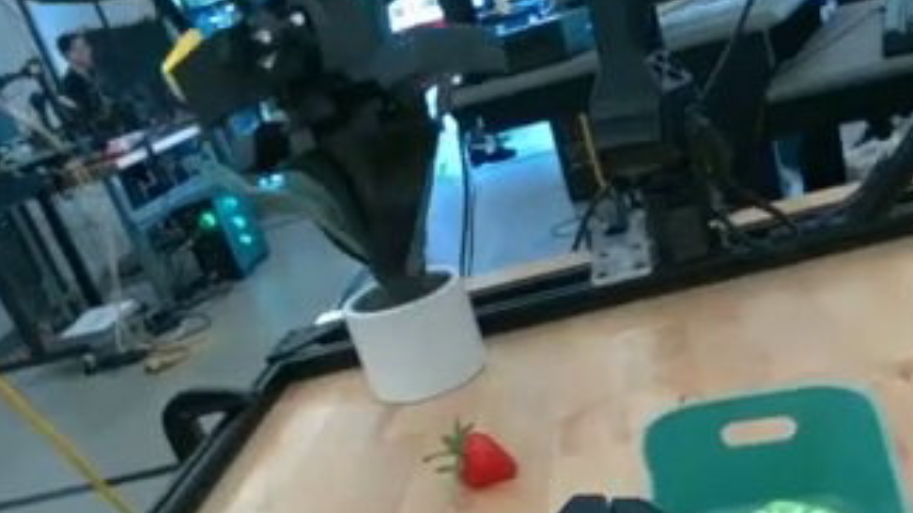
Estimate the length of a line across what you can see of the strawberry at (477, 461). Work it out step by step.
Physical size ≈ 4.3 cm
Edges: (444, 440), (505, 480)
Apparent size = sqrt((505 - 444)^2 + (480 - 440)^2) = 73 px
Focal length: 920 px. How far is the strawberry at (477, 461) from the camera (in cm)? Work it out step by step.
Distance = focal length * physical size / apparent size = 920 * 4.3 / 73 = 54.2 cm
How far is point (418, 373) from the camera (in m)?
0.681
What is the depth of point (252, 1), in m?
0.408
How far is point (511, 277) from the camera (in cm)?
86.1
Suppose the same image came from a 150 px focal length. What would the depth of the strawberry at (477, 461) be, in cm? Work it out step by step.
Distance = focal length * physical size / apparent size = 150 * 4.3 / 73 = 8.8 cm
